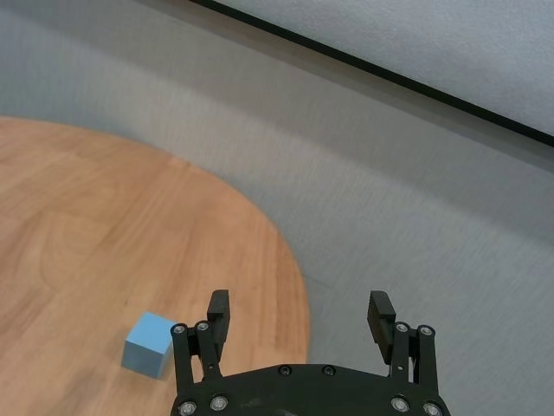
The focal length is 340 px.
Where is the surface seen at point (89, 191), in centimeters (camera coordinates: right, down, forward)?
(-23.6, -2.3, 42.7)

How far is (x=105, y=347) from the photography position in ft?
0.864

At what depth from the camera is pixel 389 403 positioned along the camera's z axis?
0.320 ft

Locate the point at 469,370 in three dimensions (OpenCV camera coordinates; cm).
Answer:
(34.8, 29.0, 61.1)

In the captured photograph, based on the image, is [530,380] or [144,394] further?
[530,380]

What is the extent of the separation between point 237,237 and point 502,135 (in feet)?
1.247

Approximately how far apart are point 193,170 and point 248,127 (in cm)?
11.8

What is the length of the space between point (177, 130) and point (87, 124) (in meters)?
0.182

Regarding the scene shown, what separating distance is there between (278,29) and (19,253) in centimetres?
39.6

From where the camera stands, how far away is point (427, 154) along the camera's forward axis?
1.605 feet

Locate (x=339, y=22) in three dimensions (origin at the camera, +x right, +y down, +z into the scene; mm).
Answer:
(82, -246, 444)

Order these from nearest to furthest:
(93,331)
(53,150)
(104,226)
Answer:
1. (93,331)
2. (104,226)
3. (53,150)

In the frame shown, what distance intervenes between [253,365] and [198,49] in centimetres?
44.9

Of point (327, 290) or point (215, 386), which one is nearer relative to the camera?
point (215, 386)

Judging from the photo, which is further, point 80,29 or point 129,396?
point 80,29

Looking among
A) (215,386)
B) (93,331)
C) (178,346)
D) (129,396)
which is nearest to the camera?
(215,386)

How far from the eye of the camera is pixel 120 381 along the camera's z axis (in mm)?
246

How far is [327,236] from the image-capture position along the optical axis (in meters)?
0.582

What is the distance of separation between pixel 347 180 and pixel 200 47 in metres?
0.303

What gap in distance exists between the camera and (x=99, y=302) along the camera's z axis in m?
0.296

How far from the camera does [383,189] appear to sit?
525mm

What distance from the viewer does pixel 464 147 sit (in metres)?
0.473

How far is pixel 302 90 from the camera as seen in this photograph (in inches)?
19.71
